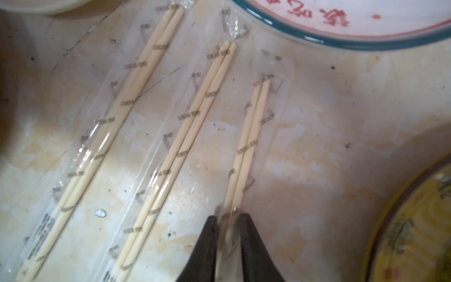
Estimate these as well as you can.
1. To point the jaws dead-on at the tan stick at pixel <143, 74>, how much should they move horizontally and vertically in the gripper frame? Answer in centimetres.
Left 5.6 centimetres; up 7.7 centimetres
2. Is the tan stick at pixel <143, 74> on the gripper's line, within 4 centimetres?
No
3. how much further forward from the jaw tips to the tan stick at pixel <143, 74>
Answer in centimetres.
4.7 centimetres
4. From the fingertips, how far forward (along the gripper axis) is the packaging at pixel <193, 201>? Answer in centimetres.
1.1 centimetres
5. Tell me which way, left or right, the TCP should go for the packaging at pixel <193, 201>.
Left
